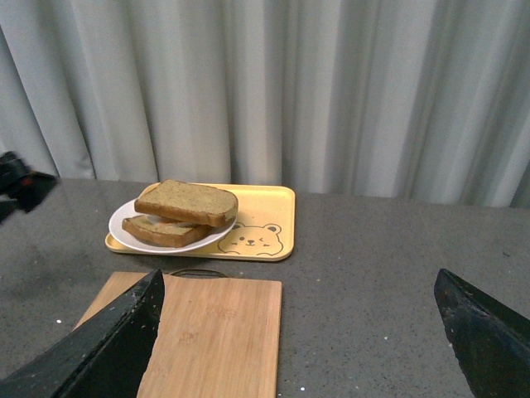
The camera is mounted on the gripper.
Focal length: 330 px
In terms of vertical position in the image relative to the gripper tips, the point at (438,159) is further up.
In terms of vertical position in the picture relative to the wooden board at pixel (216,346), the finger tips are further up.
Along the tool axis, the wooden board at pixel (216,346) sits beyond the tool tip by 0.16 metres.
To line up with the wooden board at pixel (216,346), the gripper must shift left.
